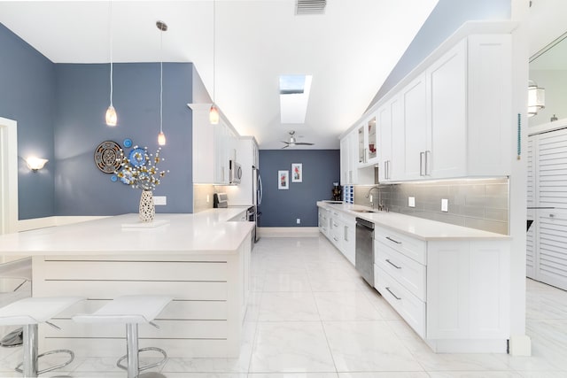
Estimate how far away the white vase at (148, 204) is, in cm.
260.2
